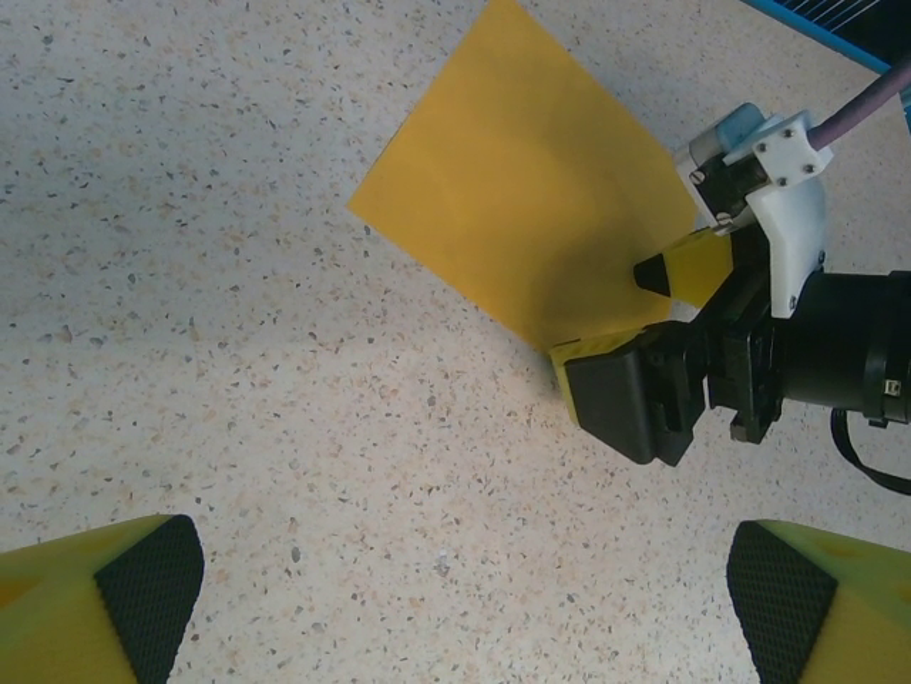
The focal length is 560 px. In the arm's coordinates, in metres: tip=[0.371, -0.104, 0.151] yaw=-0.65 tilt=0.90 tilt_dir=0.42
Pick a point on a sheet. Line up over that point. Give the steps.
Sheet: at (520, 185)
Where the gripper would land: (275, 521)
Offset right in the picture ≈ 0.116 m
Offset up in the picture ≈ 0.179 m
Picture right, in the arm's axes = (cos(yaw), sin(yaw)) = (cos(-0.65), sin(-0.65)) = (0.796, -0.605)
Picture up, in the arm's axes = (-sin(yaw), cos(yaw)) = (0.605, 0.796)
Move = offset right · picture right + offset up · picture up = 0.116 · (0.796, -0.605) + 0.179 · (0.605, 0.796) = (0.201, 0.072) m
Goal = tip + move = (0.371, -0.104) + (0.201, 0.072) = (0.572, -0.032) m
Length of the move = √(0.201² + 0.072²) = 0.214 m
Already lined up (within 0.02 m)? 0.214 ≥ 0.02, so no
